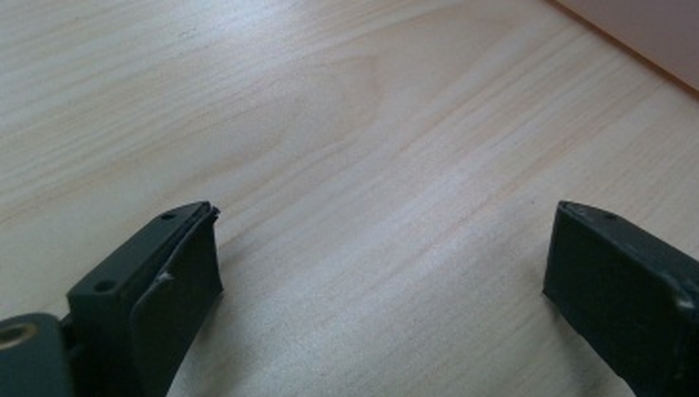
- Compute the depth of the spot at pixel <519, 337> in camera coordinates. Answer in cm. Just the number.
= 9.8
- Any idea how far the spot at pixel <534, 171> is from the box at <661, 21>? Answer in cm. Just the number.
= 6.6
- What's the camera depth reading for the spot at pixel <696, 202>? Answer in cm. Just the number.
= 11.6
- What's the spatial distance between the spot at pixel <696, 202> and the spot at pixel <422, 333>? Answer in cm. Just the number.
= 8.7
- How far does the box at <661, 21> lie from the point of view of this shot? Answer in cm. Just the number.
= 13.0
- Work out how far the spot at pixel <595, 25> is from the spot at pixel <242, 107>. Answer in cm. Just the number.
= 12.9
